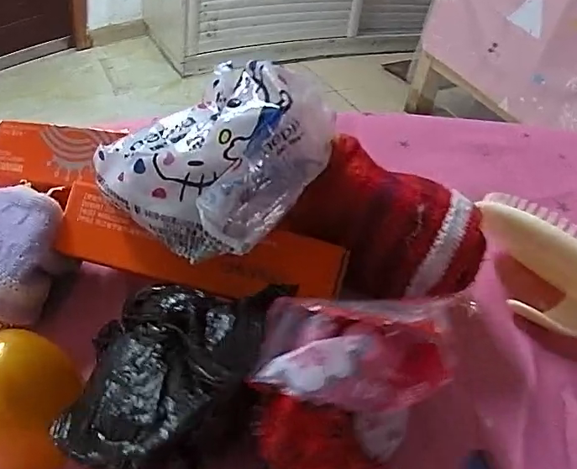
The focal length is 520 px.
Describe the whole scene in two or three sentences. A jumble of household items lies on a pink cloth, including crumpled plastic bags, orange boxes, red knitted fabric with a white stripe and a cream brush. A shiny orange-yellow rounded object and a pale purple fuzzy item sit at the left. Behind them are a pale tiled floor and a white slatted panel.
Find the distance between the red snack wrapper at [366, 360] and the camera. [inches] 4.0 inches
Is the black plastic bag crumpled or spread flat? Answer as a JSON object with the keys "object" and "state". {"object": "black plastic bag", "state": "crumpled"}
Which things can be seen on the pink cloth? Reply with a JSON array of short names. ["white printed plastic bag", "orange boxes", "red knitted item with white stripe", "cream brush", "black plastic bag", "pink and red clear-wrapped packet", "orange-yellow rounded object", "pale purple fuzzy item"]
